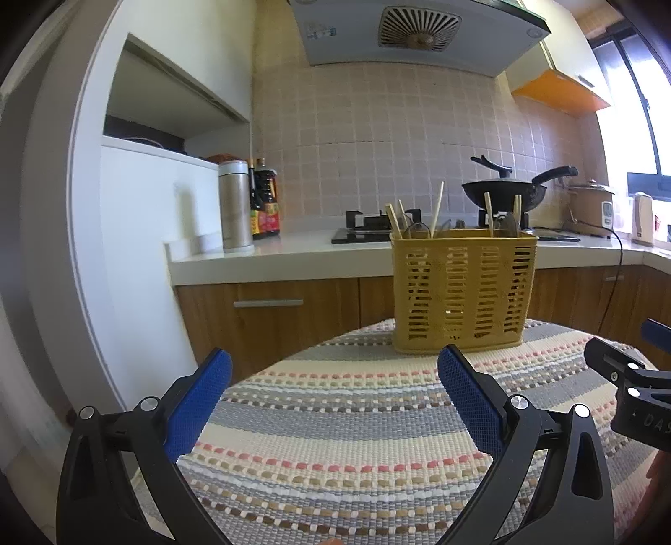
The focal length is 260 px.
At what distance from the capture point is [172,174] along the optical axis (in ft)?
1.54

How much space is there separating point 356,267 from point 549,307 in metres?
0.50

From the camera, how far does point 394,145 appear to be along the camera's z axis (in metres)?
0.93

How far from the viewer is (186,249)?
1.743 ft

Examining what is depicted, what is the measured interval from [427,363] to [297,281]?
27.7 cm

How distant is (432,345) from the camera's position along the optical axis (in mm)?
299

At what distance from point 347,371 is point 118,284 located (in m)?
0.40

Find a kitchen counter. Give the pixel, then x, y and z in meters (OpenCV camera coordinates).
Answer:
(294, 252), at (-0.074, -0.047, 0.460)

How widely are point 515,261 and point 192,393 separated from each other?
1.048 feet

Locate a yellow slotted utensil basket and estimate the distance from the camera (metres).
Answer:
[464, 294], 0.272 metres

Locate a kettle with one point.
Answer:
(642, 218)

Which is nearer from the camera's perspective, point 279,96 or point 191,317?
point 191,317

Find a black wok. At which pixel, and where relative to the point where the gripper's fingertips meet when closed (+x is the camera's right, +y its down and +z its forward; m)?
(508, 189), offset (0.503, -0.294, 0.465)

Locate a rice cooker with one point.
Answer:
[589, 206]

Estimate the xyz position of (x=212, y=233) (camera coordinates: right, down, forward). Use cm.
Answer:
(-34.9, -12.8, 66.8)

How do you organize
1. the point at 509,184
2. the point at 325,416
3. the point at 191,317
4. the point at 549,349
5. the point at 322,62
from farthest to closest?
the point at 322,62, the point at 509,184, the point at 191,317, the point at 549,349, the point at 325,416

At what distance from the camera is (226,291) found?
1.601 ft

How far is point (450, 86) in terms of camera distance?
0.83 metres

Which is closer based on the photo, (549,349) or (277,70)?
(549,349)

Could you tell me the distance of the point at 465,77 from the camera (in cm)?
80.6

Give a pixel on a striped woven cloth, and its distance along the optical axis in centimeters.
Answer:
(344, 440), 19.0 centimeters

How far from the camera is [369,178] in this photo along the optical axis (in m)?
0.97

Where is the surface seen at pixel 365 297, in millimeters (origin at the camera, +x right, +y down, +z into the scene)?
(57, 37, 481)
